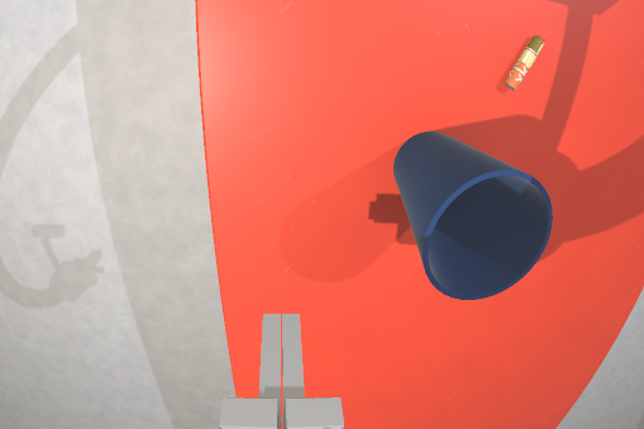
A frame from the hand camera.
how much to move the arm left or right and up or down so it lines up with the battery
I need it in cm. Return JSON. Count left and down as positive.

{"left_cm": -17.1, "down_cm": -11.6}

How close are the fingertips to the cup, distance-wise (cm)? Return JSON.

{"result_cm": 15.1}

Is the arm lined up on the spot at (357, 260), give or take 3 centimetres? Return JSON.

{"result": false}

